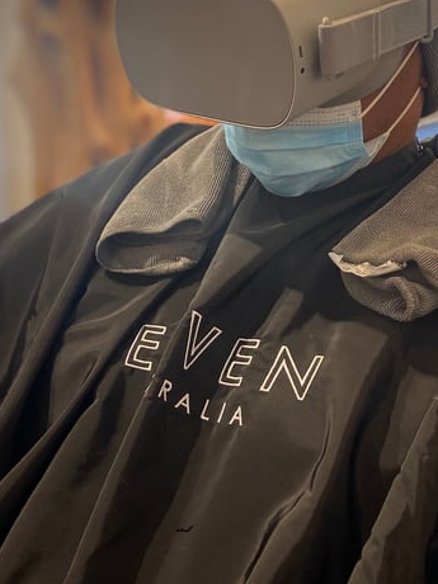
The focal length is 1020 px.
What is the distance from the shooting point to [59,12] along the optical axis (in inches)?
109

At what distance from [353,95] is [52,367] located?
45 cm

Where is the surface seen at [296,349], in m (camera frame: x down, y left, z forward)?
(0.06, -0.08, 1.02)

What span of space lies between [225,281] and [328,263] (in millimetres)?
108

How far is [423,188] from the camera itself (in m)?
1.03

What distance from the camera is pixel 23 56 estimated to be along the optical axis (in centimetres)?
289

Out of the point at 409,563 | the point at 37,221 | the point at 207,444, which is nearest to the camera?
the point at 409,563

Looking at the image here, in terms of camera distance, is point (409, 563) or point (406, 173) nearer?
point (409, 563)

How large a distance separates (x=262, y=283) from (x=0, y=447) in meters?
0.34

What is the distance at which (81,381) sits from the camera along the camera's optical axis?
1.13 m

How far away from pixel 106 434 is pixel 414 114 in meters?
0.47

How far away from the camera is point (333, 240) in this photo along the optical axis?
1064 mm

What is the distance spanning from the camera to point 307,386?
1.00 metres

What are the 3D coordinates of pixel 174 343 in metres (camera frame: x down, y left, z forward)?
(0.05, 0.05, 1.07)

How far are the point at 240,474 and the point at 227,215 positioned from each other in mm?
293

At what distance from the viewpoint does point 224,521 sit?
100cm

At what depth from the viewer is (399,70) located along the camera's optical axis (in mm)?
1031

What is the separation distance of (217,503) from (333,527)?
118 millimetres

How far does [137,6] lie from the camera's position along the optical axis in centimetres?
101

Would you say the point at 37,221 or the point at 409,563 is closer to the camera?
the point at 409,563

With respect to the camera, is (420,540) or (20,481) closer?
(420,540)

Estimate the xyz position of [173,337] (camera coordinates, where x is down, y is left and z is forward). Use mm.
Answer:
(45, 47, 1076)

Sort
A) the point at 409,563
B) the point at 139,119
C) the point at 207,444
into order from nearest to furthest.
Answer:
1. the point at 409,563
2. the point at 207,444
3. the point at 139,119
